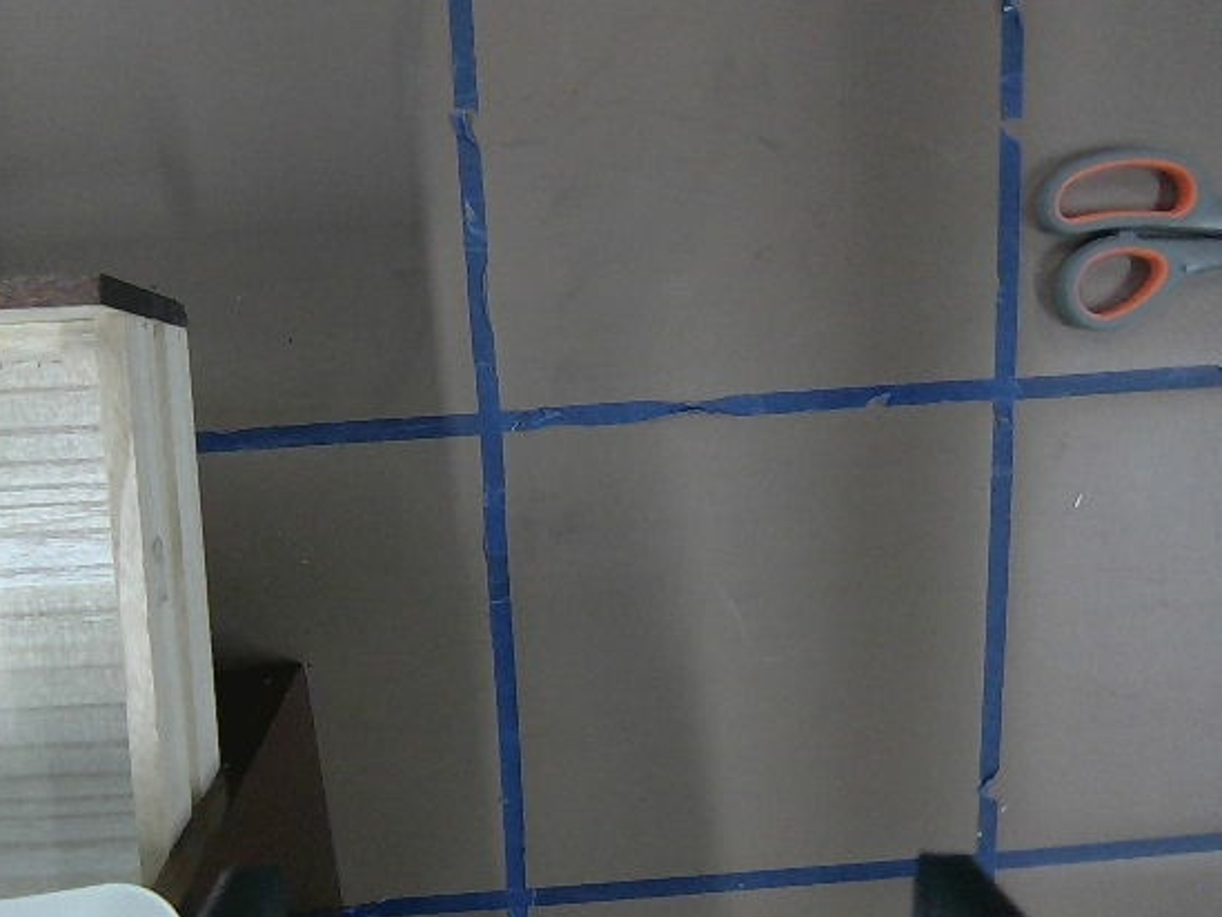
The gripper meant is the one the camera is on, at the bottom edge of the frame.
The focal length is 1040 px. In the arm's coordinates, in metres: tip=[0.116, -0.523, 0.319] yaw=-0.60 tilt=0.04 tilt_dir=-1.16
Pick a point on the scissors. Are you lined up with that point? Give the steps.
Scissors: at (1156, 243)
Spot straight below the gripper: (516, 541)
Error right in the image ~ 0.288 m
Error up in the image ~ 0.128 m
Image right, in the arm's axes = (cos(yaw), sin(yaw)) = (cos(-0.60), sin(-0.60)) = (0.825, -0.565)
Image up, in the arm's axes = (-sin(yaw), cos(yaw)) = (0.565, 0.825)
Move = error right * image right + error up * image up = 0.288 * (0.825, -0.565) + 0.128 * (0.565, 0.825) = (0.310, -0.057) m
Goal = tip + move = (0.116, -0.523) + (0.310, -0.057) = (0.426, -0.580) m
Length of the move = sqrt(0.310**2 + (-0.057)**2) = 0.315 m
Lined up (within 0.02 m)? 0.315 >= 0.02, so no
